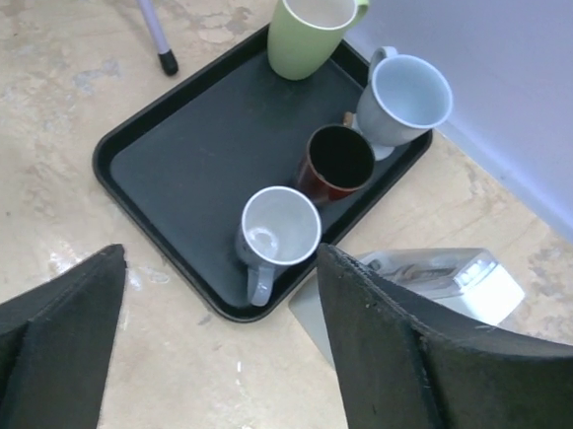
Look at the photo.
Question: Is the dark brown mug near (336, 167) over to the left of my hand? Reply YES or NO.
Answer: NO

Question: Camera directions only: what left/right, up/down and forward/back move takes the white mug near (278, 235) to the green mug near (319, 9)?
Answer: Right 51mm, then up 249mm, then forward 44mm

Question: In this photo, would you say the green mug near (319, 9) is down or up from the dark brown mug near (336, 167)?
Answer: Up

